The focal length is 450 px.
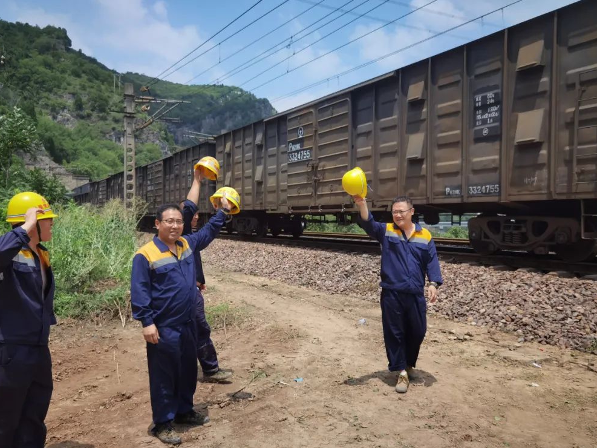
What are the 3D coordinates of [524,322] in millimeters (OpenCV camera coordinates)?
(2685, 1170, 5352)

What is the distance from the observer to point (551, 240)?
7.61m

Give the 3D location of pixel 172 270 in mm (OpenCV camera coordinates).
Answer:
(-863, 320, 3026)

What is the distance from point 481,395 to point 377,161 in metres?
7.11

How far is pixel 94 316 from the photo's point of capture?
6.26 metres

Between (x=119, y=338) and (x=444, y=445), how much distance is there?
424cm

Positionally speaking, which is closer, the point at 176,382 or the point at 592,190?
the point at 176,382

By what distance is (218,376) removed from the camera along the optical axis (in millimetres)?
4047

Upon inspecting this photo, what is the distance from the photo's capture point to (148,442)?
3006 millimetres

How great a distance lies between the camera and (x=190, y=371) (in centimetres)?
318

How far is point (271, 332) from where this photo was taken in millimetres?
5534

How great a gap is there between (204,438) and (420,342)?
1946 mm

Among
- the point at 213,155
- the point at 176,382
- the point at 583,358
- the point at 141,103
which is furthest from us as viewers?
the point at 141,103

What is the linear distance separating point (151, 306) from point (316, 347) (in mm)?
2429

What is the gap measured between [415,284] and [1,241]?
9.75 ft

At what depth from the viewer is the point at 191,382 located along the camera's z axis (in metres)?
3.20

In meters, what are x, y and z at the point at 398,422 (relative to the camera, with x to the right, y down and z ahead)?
(0.72, 1.42, 3.21)

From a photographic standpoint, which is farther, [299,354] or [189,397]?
[299,354]

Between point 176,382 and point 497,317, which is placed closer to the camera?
point 176,382

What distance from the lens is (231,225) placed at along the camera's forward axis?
17723mm

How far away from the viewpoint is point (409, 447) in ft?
9.35

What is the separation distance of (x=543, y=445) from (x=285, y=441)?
1.65m

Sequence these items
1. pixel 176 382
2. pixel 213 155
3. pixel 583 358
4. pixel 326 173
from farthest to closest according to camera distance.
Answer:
pixel 213 155 → pixel 326 173 → pixel 583 358 → pixel 176 382
